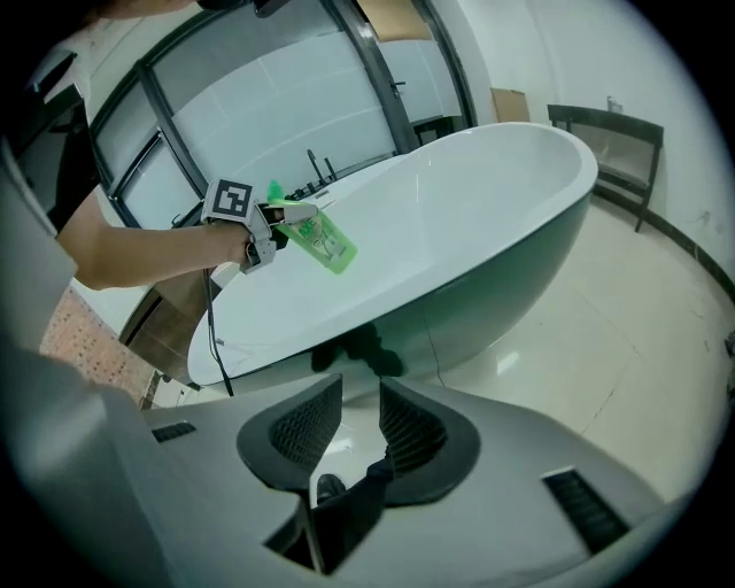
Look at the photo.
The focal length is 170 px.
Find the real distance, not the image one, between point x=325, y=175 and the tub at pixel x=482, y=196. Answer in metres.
Best guess: 1.143 metres.
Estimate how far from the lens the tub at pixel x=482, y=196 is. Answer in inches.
Depth: 19.4 inches.
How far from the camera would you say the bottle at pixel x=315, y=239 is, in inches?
Maybe 13.3 inches.
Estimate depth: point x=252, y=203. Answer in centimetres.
I'd say 23.3 centimetres.
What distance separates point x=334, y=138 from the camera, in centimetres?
Looks like 106.6 centimetres.
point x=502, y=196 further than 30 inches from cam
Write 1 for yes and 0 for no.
0
